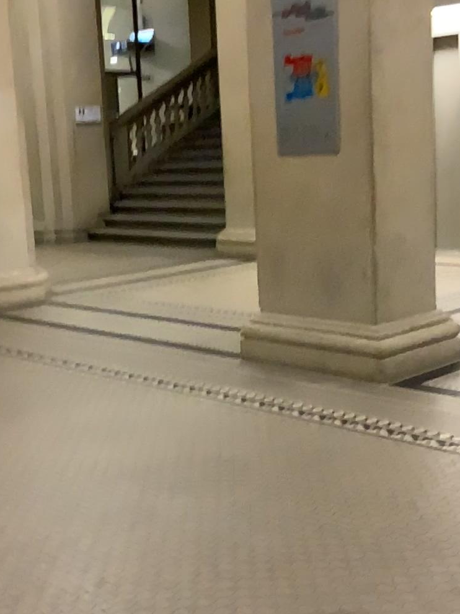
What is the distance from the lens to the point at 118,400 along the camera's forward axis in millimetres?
4711

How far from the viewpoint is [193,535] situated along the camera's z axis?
3.15 m

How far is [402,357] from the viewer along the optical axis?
496cm

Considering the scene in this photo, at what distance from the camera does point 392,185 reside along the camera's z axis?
4893 mm

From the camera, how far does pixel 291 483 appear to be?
11.7 feet

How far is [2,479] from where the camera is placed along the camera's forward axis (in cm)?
371

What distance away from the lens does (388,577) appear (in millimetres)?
2803

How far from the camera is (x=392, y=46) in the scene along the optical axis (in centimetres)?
487

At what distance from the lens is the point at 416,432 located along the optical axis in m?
4.10
